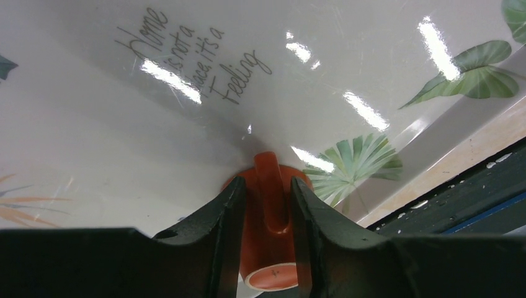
Are the gripper fingertips closer than 0.03 metres to the orange mug? Reply YES or NO. Answer: NO
